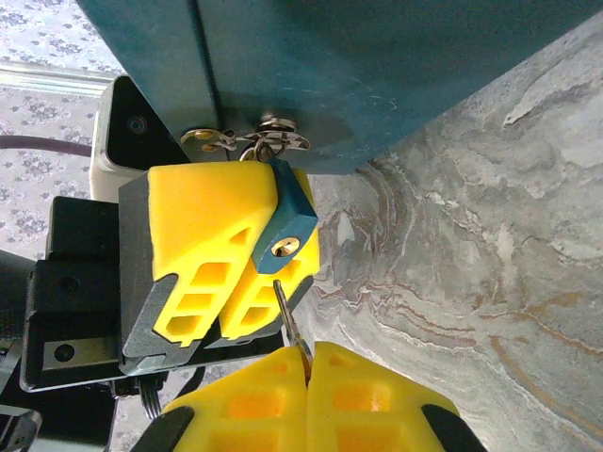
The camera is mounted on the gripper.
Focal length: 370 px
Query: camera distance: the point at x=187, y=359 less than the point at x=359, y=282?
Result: yes
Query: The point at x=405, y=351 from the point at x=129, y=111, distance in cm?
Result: 15.5 cm
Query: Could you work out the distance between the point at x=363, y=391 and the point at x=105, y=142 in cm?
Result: 14.5 cm
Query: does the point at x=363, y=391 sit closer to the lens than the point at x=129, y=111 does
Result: yes
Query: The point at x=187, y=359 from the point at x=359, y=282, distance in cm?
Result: 8.8 cm
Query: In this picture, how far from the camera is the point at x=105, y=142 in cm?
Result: 15.6 cm
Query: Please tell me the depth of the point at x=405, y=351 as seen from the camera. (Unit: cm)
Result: 14.4 cm
